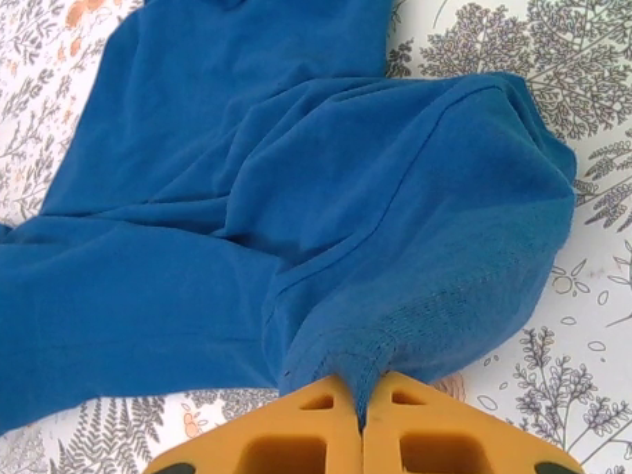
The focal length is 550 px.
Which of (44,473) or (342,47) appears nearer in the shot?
(342,47)

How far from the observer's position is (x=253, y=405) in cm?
34.4

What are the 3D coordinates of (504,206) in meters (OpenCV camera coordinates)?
(0.071, -0.011, 0.199)

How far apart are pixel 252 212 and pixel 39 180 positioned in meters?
0.33

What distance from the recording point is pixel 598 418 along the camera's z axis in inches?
8.80

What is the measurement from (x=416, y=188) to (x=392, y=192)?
19 millimetres

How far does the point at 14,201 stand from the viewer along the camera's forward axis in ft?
1.89

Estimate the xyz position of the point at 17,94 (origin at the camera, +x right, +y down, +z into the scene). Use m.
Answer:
(-0.323, -0.155, 0.605)

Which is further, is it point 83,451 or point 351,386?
point 83,451

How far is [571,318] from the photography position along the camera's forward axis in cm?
23.4

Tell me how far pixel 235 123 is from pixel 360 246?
0.14 meters

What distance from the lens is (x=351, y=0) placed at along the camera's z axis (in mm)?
303

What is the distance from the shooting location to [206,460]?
0.07 metres

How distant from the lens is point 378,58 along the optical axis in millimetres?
296

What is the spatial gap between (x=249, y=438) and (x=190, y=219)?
0.31 metres

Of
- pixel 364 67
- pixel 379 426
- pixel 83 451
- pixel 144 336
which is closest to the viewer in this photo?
pixel 379 426

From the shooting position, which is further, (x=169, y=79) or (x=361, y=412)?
(x=169, y=79)

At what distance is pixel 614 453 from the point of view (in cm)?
21.9

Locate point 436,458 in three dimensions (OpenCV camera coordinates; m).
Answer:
(0.016, 0.030, 0.075)

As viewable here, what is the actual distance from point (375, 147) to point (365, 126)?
1.1 cm

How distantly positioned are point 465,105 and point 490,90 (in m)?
0.01

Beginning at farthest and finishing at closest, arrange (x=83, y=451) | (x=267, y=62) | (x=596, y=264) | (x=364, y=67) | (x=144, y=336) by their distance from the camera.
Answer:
(x=83, y=451) → (x=144, y=336) → (x=267, y=62) → (x=364, y=67) → (x=596, y=264)

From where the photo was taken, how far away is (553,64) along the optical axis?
0.25 meters
